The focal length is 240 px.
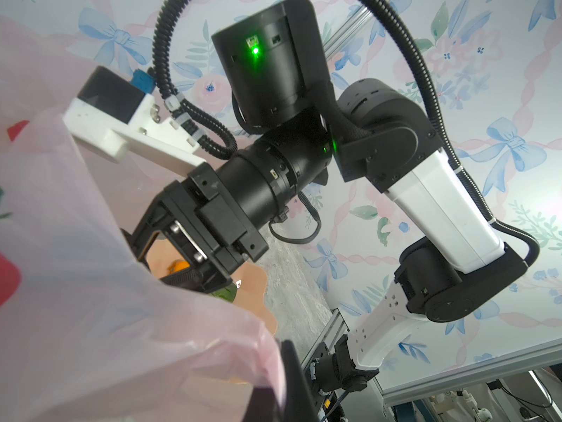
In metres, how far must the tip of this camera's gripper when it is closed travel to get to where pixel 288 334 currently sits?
0.507

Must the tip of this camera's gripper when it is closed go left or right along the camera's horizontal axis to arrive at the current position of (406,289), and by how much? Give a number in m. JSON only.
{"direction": "right", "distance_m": 0.188}

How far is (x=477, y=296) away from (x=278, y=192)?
282 millimetres

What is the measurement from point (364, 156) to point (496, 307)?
0.728 m

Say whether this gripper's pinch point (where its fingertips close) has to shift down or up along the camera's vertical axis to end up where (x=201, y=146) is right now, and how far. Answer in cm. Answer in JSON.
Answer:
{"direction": "up", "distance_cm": 9.9}

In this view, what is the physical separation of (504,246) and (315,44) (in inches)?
11.33

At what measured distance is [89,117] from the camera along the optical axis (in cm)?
14.6

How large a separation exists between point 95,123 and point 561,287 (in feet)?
3.050

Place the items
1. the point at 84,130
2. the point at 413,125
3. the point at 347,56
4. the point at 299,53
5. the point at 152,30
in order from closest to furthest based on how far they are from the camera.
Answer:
the point at 84,130, the point at 299,53, the point at 413,125, the point at 152,30, the point at 347,56

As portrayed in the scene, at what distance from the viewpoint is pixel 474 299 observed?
0.283 metres

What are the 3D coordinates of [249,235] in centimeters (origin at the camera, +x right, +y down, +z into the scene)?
(-2.0, 1.4, 14.5)

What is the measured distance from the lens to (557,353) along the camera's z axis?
0.560 meters

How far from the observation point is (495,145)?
622mm

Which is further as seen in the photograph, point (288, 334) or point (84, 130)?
point (288, 334)

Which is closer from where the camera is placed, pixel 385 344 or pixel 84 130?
pixel 84 130

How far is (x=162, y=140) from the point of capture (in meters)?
0.167

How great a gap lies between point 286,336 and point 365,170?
45.8 cm

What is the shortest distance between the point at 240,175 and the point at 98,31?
0.556m

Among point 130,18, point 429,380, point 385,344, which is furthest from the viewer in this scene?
point 429,380

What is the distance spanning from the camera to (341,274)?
0.824 m

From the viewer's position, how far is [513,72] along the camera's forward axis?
60.7 centimetres

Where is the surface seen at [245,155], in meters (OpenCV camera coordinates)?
(-0.027, -0.038, 0.179)

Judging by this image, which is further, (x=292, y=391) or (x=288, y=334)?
(x=288, y=334)

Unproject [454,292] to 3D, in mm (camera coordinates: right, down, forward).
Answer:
(212, 94, 283)

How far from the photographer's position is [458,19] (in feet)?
2.186

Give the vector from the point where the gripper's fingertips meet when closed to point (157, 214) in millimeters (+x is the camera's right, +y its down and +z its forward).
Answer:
(-72, -51, 46)

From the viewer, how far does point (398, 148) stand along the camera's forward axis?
0.192 metres
